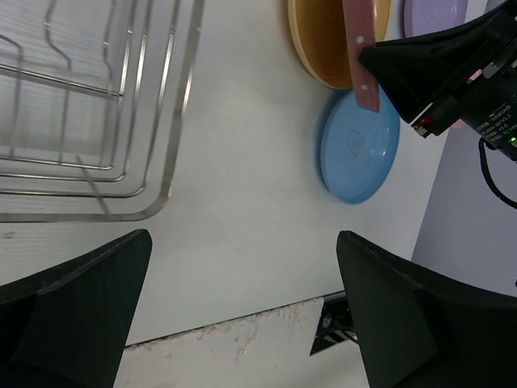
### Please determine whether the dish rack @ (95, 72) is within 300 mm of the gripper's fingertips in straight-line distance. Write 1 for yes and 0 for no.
1

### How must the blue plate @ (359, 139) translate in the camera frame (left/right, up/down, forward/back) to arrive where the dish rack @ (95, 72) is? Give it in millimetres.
Left by 308 mm, then up by 9 mm, then back by 253 mm.

